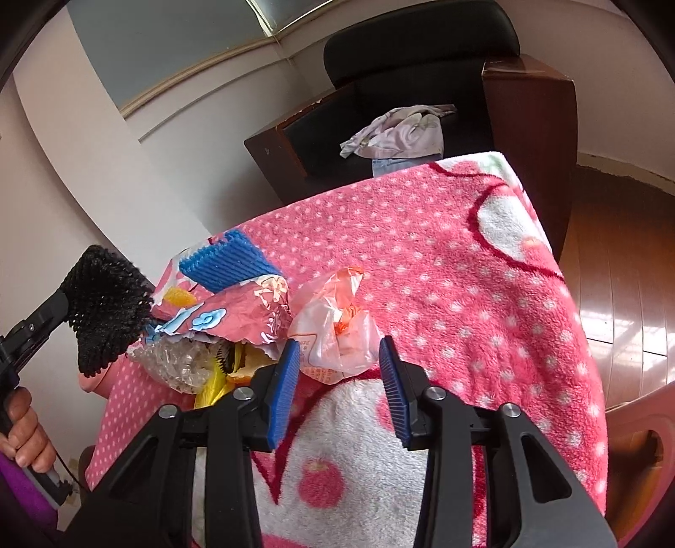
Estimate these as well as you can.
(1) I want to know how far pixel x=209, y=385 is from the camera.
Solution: Approximately 14.5 cm.
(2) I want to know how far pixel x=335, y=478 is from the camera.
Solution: Approximately 11.0 cm.
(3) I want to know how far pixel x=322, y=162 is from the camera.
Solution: Approximately 76.4 cm.
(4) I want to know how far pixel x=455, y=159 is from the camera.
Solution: Approximately 22.9 cm.
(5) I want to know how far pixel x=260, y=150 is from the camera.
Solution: Approximately 73.8 cm.
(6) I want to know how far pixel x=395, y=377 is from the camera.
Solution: Approximately 9.0 cm.
